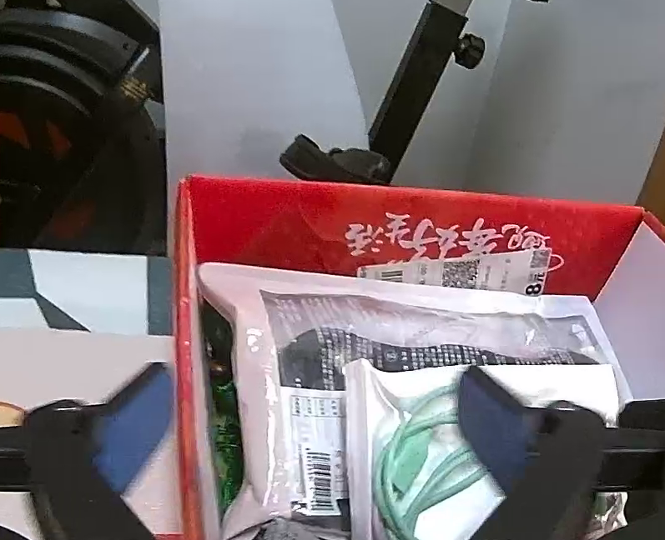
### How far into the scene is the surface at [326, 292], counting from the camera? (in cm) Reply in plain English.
The surface at [326, 292] lies at roughly 32.4 cm from the camera.

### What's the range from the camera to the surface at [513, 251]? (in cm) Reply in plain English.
Seen from the camera, the surface at [513, 251] lies at a depth of 37.7 cm.

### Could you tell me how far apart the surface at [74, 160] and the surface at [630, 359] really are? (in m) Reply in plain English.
distance from the surface at [74, 160] to the surface at [630, 359] is roughly 0.773 m

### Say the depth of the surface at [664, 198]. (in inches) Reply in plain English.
The surface at [664, 198] lies at roughly 28.7 in from the camera.

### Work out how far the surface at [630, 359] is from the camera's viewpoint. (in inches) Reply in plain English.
From the viewpoint of this photo, the surface at [630, 359] is 14.6 in away.

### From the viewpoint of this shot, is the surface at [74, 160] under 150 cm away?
Yes

